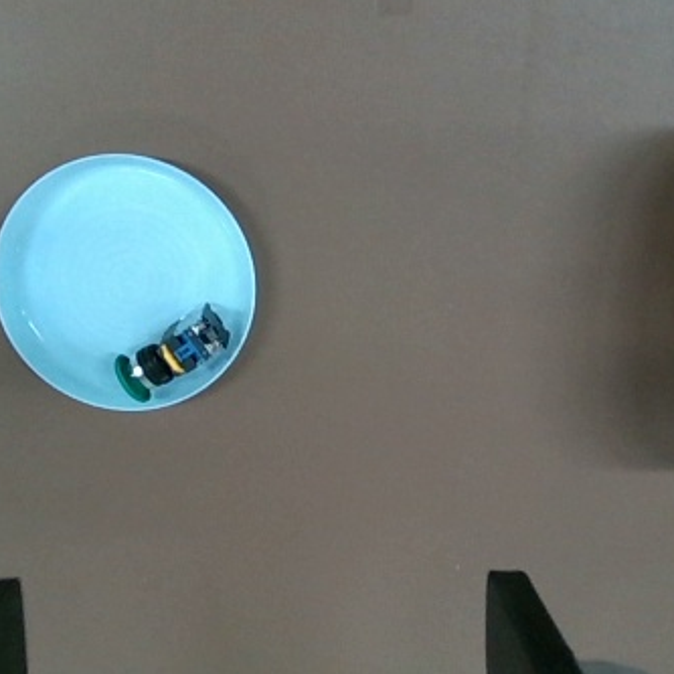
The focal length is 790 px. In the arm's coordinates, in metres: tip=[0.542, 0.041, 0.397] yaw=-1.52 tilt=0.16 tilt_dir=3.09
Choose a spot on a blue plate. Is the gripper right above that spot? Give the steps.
Blue plate: pixel (116, 243)
Spot straight below the gripper: (304, 240)
Offset right in the image ~ -0.133 m
Offset up in the image ~ 0.001 m
Image right, in the arm's axes = (cos(yaw), sin(yaw)) = (cos(-1.52), sin(-1.52)) = (0.051, -0.999)
Image up, in the arm's axes = (-sin(yaw), cos(yaw)) = (0.999, 0.051)
Move = offset right * image right + offset up * image up = -0.133 * (0.051, -0.999) + 0.001 * (0.999, 0.051) = (-0.006, 0.133) m
Goal = tip + move = (0.542, 0.041) + (-0.006, 0.133) = (0.536, 0.174) m
Distance to move = sqrt((-0.006)**2 + 0.133**2) = 0.133 m
Lined up (within 0.02 m)? 0.133 >= 0.02, so no
